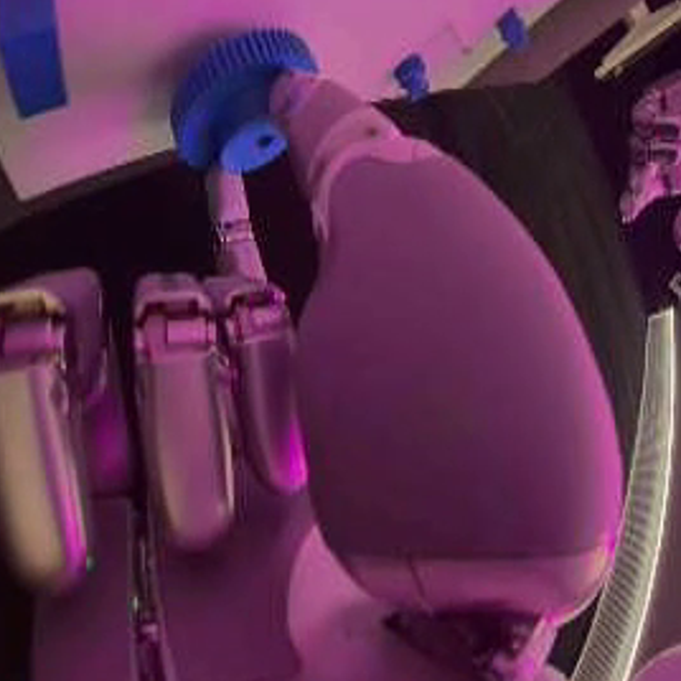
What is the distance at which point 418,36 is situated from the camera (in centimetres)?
16.5

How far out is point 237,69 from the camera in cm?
9.1

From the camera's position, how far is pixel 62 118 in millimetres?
80

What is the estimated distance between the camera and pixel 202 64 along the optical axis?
0.302 feet

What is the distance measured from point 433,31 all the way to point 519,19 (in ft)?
0.295

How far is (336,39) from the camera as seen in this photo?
5.11 inches

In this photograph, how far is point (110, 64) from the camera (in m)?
0.073

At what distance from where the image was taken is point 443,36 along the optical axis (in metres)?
0.181

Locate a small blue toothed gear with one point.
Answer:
[242,95]

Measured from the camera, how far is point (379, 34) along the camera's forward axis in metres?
0.145

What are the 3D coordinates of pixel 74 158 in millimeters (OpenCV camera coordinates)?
(-110, -54, 105)

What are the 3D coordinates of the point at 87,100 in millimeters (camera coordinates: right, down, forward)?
(-84, -59, 81)
